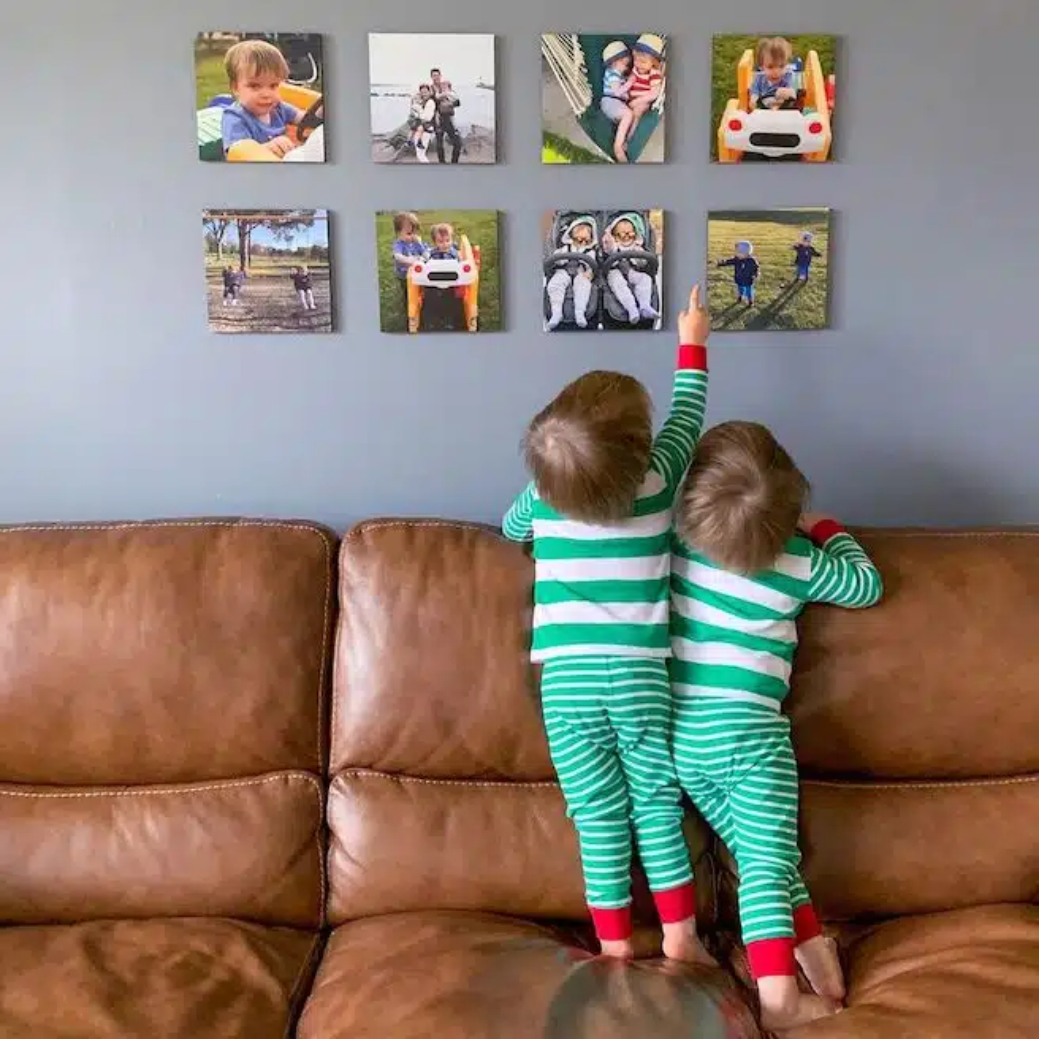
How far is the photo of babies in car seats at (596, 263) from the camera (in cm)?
189.5
